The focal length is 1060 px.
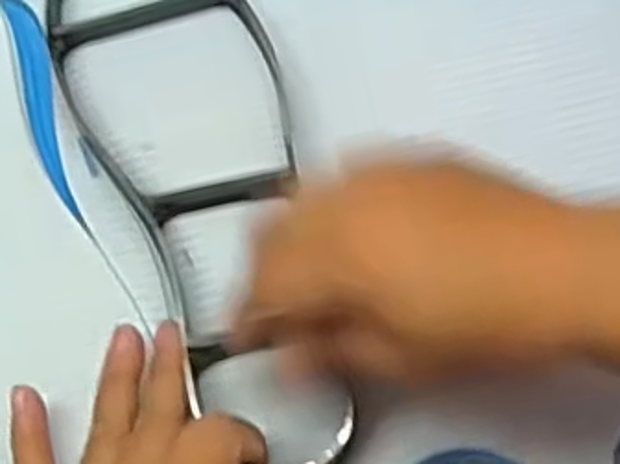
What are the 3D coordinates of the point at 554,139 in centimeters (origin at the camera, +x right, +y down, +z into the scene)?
(11.9, -4.5, 51.4)

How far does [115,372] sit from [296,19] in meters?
0.207

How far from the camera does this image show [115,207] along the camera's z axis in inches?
18.38

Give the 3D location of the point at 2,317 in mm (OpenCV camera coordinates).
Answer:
(-130, 36, 453)

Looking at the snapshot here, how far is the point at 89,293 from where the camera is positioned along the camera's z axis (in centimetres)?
45.6

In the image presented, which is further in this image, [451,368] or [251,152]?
[251,152]

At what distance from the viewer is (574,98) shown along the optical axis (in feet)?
1.679

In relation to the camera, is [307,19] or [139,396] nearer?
[139,396]

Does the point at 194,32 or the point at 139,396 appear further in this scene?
the point at 194,32

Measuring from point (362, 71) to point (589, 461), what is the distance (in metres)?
0.224

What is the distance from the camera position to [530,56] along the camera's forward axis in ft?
1.706

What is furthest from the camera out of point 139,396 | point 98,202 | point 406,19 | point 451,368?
point 406,19

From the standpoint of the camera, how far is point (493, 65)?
527 mm

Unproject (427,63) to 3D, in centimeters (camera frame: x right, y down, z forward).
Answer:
(5.9, -8.5, 53.4)

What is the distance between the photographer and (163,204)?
451mm

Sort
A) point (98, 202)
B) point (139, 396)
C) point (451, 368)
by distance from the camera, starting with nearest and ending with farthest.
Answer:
1. point (451, 368)
2. point (139, 396)
3. point (98, 202)

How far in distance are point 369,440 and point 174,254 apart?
0.114 meters

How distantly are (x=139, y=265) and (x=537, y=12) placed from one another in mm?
229

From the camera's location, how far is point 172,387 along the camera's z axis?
41.5 centimetres

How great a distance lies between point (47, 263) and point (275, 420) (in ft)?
0.408

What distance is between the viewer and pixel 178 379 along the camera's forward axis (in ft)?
1.368

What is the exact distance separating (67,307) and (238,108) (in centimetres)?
11.5

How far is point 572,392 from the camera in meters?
0.424
